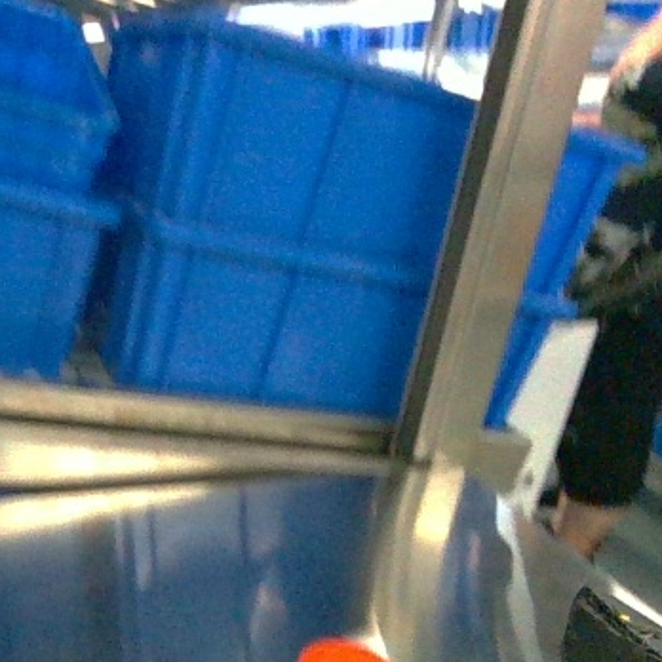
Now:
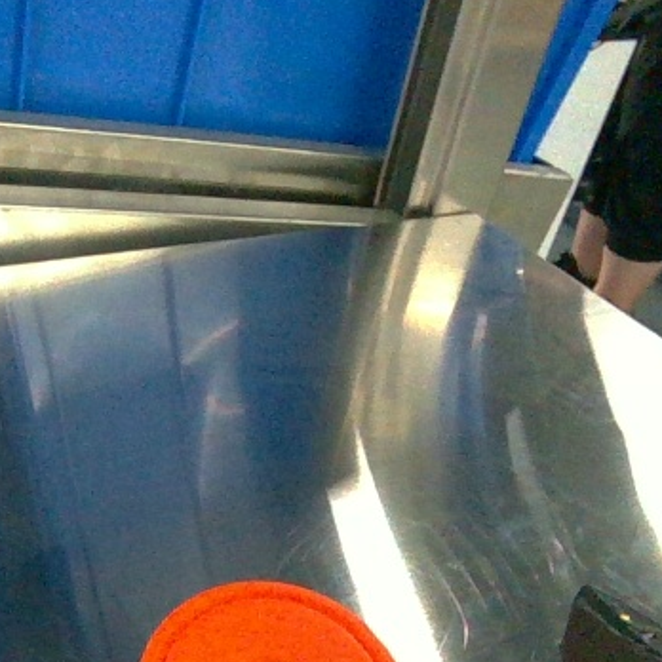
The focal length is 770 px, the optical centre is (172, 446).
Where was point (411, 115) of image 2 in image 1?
[415, 402]
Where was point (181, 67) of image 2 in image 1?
[264, 364]
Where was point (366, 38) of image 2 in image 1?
[385, 350]
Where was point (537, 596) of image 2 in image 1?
out of view
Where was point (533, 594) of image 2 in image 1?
out of view
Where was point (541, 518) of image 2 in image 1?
out of view
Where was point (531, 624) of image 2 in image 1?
out of view
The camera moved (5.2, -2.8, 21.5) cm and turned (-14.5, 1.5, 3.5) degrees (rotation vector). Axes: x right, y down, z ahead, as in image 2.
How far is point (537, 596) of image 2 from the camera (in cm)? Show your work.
In image 1: out of view, so can't triangulate
Estimated depth: about 27.1 cm
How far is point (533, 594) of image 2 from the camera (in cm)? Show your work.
In image 1: out of view, so can't triangulate
Estimated depth: about 27.2 cm
